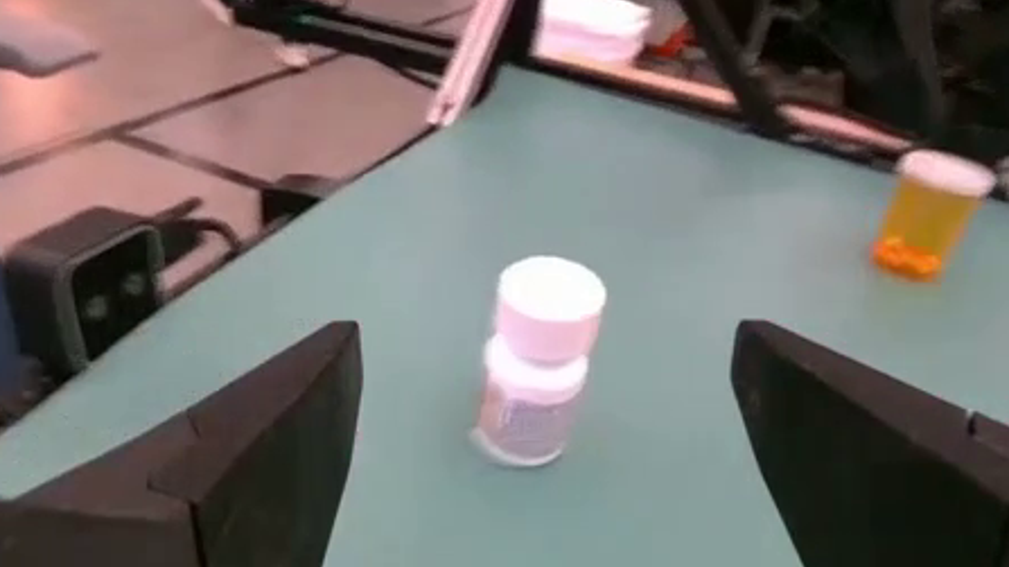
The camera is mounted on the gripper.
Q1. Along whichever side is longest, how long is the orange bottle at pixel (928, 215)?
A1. 7.5 cm.

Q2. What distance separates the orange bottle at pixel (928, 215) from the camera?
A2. 41.0 cm.

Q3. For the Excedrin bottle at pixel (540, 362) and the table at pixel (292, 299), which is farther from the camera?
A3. The table.

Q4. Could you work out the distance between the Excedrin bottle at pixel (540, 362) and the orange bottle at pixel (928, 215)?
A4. 29.6 cm.

